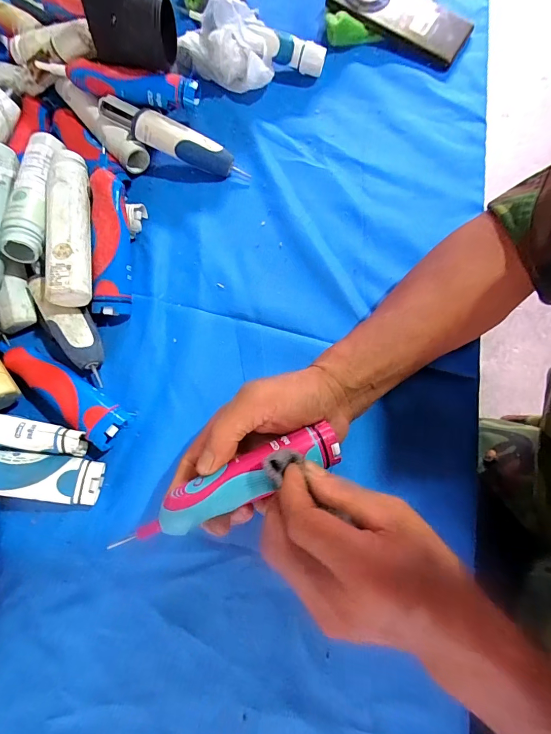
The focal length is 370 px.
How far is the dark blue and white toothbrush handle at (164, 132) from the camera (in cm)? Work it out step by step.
Edges: (97, 105), (249, 176)
Physical size ≈ 16.8 cm
Size in the image = √((249 − 97)² + (176 − 105)²) = 168 px
Distance from the camera = focal length × physical size ÷ size in the image = 370 × 16.8 ÷ 168 = 37.0 cm
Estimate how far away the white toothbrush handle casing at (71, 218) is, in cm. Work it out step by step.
Edges: (69, 150), (68, 308)
Physical size ≈ 14.2 cm
Size in the image = √((69 − 68)² + (308 − 150)²) = 158 px
Distance from the camera = focal length × physical size ÷ size in the image = 370 × 14.2 ÷ 158 = 33.3 cm
